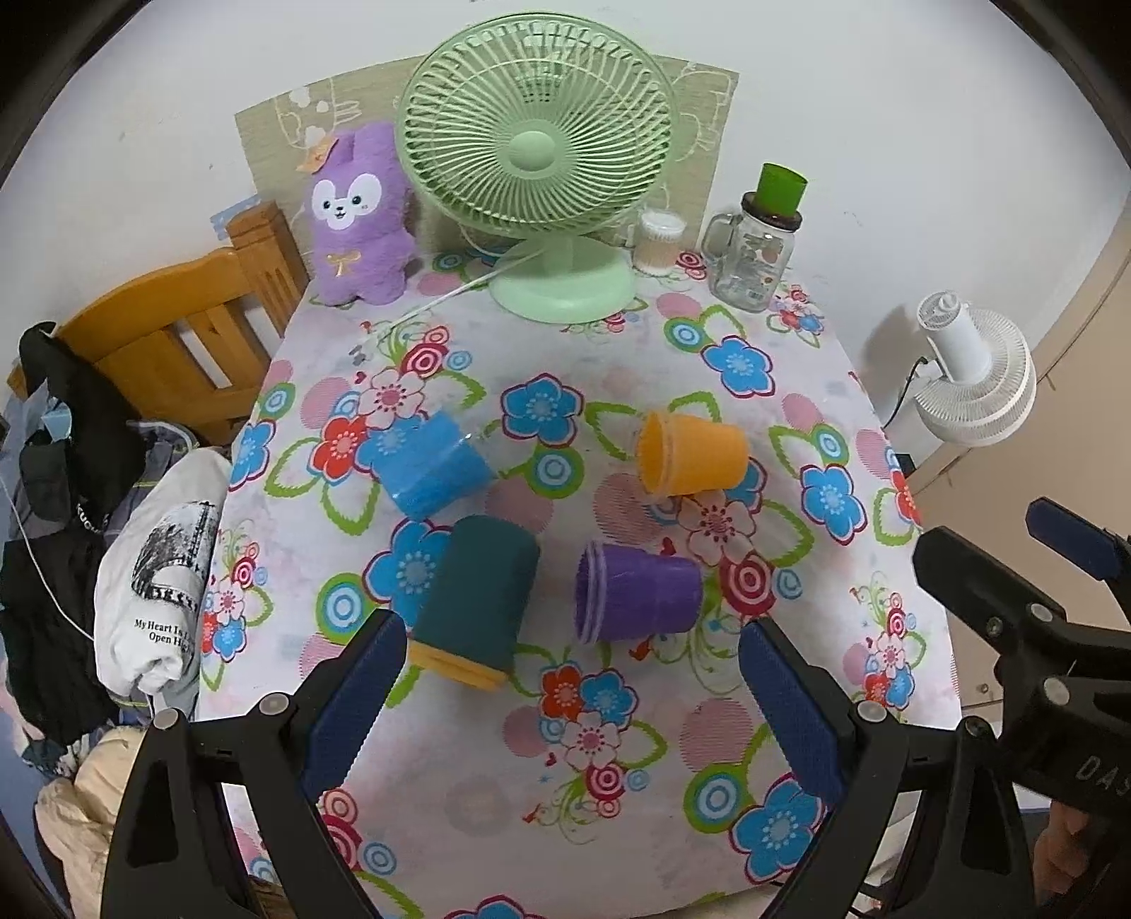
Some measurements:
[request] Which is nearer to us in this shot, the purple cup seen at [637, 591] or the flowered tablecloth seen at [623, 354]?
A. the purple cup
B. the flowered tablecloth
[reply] A. the purple cup
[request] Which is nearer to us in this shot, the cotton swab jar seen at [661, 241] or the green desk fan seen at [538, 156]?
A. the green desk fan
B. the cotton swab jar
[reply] A. the green desk fan
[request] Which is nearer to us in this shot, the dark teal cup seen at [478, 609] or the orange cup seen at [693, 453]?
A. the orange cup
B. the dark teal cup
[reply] B. the dark teal cup
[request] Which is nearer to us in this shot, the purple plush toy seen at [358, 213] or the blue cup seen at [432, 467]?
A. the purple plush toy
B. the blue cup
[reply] B. the blue cup
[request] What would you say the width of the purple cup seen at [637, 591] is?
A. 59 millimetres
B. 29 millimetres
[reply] A. 59 millimetres
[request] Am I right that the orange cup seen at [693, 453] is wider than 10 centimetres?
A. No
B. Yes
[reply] A. No
